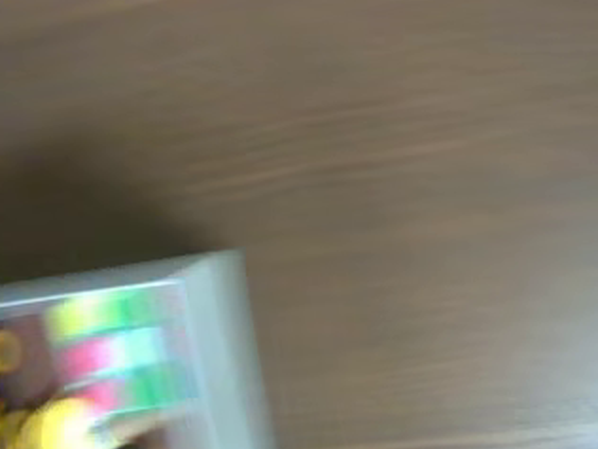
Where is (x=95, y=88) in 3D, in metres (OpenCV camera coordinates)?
(-0.100, -0.067, 0.320)

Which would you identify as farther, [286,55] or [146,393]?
[286,55]

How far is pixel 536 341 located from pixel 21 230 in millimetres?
270

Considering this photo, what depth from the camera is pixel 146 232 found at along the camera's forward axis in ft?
1.057

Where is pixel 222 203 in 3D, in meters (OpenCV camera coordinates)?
(-0.038, -0.010, 0.315)

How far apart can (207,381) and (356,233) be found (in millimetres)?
100

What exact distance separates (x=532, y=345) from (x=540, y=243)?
52mm

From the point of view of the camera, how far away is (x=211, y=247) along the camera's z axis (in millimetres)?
318

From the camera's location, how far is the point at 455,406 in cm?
30.6

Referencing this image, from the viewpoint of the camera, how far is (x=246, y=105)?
30.9 cm

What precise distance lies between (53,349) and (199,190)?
0.116 meters

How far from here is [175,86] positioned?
0.313 m

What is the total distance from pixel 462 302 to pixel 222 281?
0.402 feet

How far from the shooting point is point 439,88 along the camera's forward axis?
0.964ft

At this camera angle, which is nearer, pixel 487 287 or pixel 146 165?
pixel 487 287

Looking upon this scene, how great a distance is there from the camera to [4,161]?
33.0 cm

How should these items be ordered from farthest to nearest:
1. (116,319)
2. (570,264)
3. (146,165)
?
(146,165) > (570,264) > (116,319)

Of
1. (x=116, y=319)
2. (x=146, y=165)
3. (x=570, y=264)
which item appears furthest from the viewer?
(x=146, y=165)

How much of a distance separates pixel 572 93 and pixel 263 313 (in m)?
0.186

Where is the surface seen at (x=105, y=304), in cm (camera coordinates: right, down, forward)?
(-8.2, 3.4, 27.0)

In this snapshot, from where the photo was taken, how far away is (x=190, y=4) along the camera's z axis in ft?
1.013

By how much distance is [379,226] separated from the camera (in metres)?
0.304

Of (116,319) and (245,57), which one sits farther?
(245,57)
